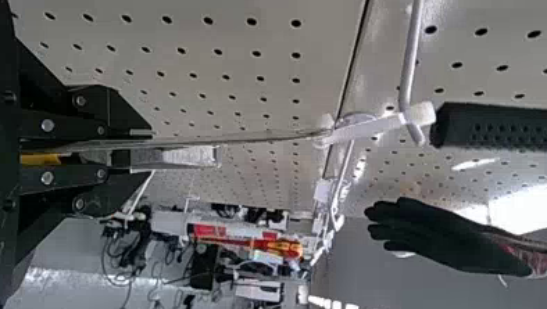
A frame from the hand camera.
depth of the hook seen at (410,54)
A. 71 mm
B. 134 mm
B. 134 mm
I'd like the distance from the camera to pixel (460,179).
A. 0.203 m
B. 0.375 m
B. 0.375 m
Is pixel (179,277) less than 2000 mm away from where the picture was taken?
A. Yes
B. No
B. No
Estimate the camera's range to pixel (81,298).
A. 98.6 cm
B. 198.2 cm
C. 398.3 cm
B. 198.2 cm
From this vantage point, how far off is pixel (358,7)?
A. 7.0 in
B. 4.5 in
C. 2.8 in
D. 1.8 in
A. 7.0 in
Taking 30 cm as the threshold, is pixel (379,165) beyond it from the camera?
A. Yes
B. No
A. Yes
